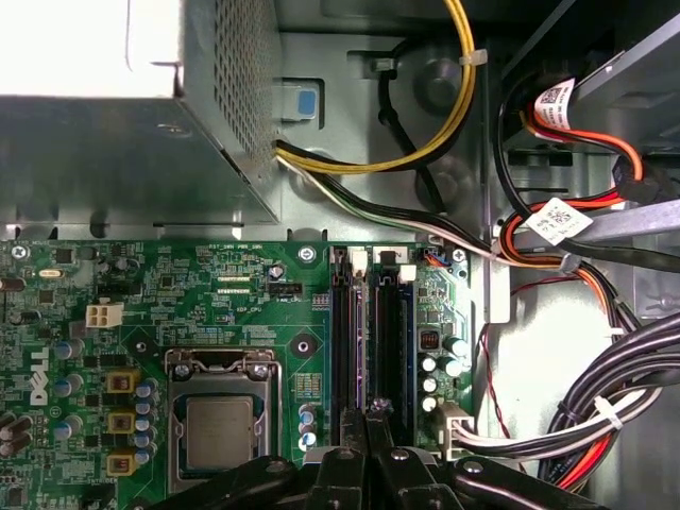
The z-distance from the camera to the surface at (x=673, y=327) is 14.5 centimetres.
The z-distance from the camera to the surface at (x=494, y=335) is 21.5 centimetres.
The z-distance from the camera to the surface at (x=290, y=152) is 18.5 centimetres.
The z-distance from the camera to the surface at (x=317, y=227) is 21.0 centimetres.
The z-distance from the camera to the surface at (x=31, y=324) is 19.3 centimetres.
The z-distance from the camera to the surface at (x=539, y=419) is 21.6 centimetres.
